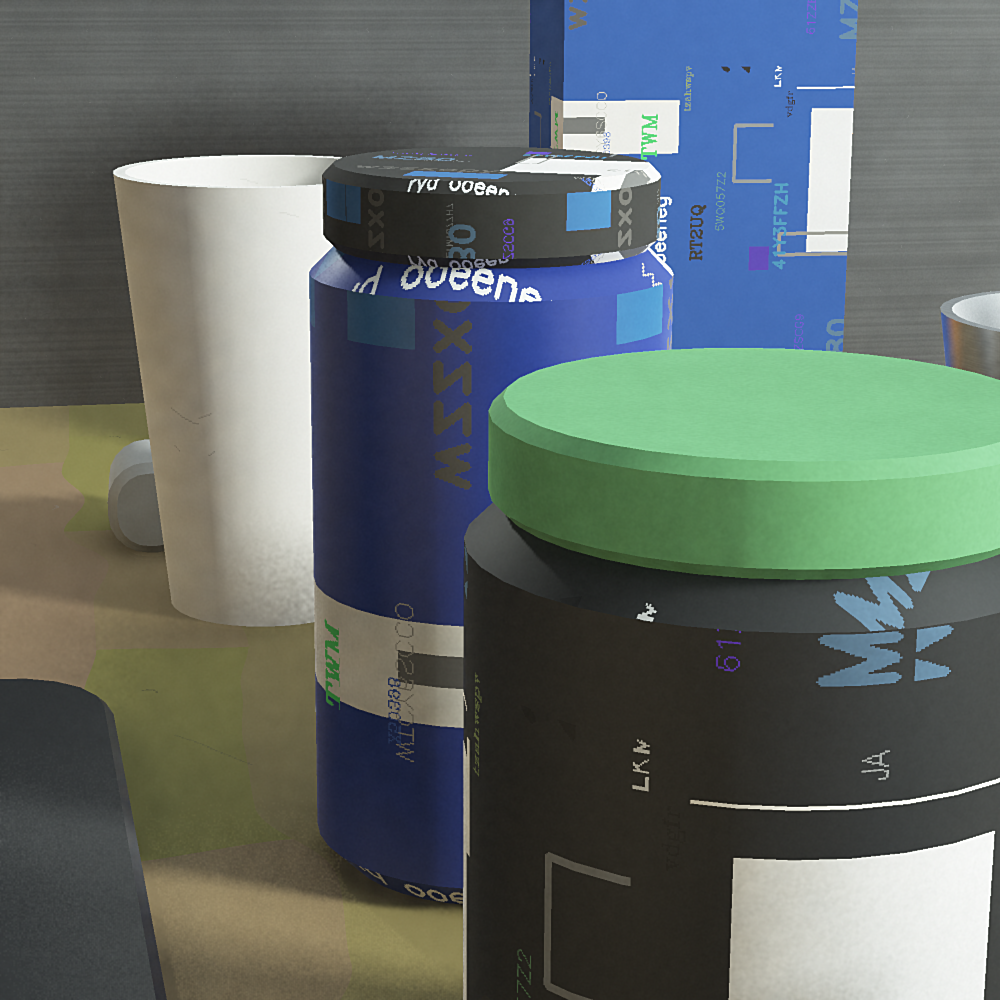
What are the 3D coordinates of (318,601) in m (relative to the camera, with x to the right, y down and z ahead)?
(-0.034, 0.019, 0.432)

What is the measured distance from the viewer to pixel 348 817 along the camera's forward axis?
0.43 meters

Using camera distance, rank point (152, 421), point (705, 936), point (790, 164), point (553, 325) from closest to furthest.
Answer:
point (705, 936) → point (553, 325) → point (152, 421) → point (790, 164)

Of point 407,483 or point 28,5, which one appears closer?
point 407,483

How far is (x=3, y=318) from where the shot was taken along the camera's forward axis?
3.089 ft

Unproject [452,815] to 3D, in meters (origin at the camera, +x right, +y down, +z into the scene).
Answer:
(-0.009, 0.058, 0.418)

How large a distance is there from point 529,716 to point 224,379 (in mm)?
289

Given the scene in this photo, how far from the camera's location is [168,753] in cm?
50.4

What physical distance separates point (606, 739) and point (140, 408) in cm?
58.1

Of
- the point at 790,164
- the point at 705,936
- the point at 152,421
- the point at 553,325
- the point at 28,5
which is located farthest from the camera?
the point at 28,5

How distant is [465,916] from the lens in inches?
12.82

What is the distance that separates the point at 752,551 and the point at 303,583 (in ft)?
1.06

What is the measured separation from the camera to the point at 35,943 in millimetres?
389

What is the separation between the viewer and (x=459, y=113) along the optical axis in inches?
37.65

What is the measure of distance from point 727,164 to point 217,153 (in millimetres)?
262

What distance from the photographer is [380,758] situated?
42.1 cm

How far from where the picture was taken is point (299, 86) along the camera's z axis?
0.94 m

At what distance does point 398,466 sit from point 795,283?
15.72 inches

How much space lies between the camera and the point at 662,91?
757 millimetres

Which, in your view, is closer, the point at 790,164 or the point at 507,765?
the point at 507,765

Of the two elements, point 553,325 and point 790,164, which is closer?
point 553,325

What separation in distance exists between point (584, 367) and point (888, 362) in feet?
0.15

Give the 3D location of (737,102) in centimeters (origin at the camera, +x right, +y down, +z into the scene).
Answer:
(7.9, -13.2, 76.2)
